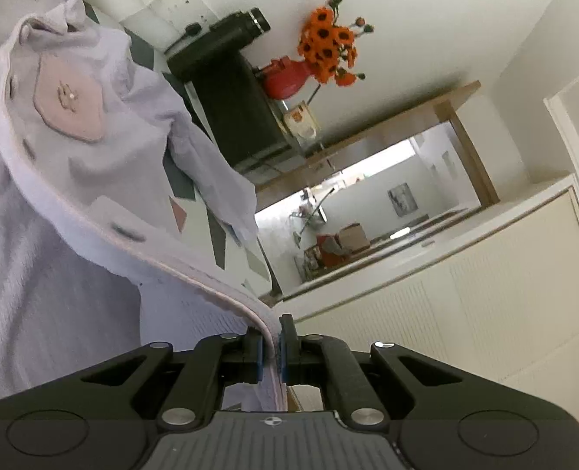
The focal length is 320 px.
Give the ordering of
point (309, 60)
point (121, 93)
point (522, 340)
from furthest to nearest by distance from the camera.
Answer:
point (522, 340), point (309, 60), point (121, 93)

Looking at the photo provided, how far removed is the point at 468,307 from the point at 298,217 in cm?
252.1

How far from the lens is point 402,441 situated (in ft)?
0.17

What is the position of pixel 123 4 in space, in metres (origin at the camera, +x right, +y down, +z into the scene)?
(-0.303, -0.442, 0.440)

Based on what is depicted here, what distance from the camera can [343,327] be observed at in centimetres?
181.2

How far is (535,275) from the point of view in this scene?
153.8 cm

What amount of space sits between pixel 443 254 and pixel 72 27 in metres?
1.86

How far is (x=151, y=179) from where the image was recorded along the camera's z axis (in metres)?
0.39

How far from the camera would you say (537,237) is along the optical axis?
1535 mm

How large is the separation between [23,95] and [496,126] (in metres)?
2.45

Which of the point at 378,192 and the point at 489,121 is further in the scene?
the point at 378,192

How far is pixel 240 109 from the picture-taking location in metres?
0.71

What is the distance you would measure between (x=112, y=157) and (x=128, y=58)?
0.20 m

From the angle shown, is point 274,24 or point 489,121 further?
point 489,121

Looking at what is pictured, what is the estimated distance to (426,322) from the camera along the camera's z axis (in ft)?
5.59

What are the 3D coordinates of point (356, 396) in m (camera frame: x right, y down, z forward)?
(0.016, 0.036, 0.066)

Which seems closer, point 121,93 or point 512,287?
point 121,93

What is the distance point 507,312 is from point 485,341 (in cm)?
21.5

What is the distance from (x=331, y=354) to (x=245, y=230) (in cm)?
50.6

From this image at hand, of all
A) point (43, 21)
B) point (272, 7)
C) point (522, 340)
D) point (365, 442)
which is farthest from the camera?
point (522, 340)

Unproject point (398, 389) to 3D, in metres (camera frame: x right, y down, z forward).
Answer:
(0.027, 0.037, 0.071)

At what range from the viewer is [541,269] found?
1.53m
